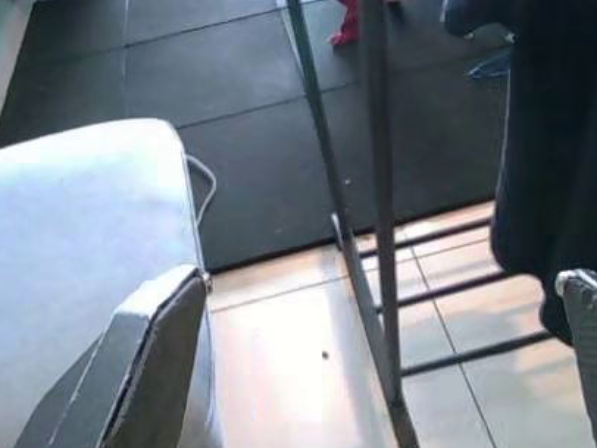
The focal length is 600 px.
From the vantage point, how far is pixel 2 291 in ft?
2.059

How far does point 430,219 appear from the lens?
40.03 inches

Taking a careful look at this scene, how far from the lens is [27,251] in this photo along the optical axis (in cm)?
66.3

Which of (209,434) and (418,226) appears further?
(418,226)

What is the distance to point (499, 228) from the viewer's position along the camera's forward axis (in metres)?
0.700

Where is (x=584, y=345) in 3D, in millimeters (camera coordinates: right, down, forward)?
(49, 21, 100)

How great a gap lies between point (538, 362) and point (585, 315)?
31.31 inches

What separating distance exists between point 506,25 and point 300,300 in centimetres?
58.8

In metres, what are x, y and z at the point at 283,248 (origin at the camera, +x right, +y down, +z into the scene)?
(-0.025, 0.042, 1.035)

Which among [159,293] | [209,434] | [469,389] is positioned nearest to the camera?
[159,293]

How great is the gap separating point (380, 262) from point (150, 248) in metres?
0.237

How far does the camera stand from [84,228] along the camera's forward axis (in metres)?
0.671

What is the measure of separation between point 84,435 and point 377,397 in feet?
2.616

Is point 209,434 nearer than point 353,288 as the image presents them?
Yes

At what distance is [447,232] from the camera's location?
0.978 metres

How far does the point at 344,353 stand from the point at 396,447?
0.157 metres

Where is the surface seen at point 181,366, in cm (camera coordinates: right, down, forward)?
(-1.8, 2.2, 9.4)

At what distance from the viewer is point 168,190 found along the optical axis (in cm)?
70.5

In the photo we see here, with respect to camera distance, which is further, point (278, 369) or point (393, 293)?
point (278, 369)

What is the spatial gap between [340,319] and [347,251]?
4.11 inches

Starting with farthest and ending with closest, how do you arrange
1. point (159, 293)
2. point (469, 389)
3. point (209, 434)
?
point (469, 389)
point (209, 434)
point (159, 293)

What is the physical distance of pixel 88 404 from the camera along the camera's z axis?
0.248ft

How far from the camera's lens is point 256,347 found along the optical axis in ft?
3.035
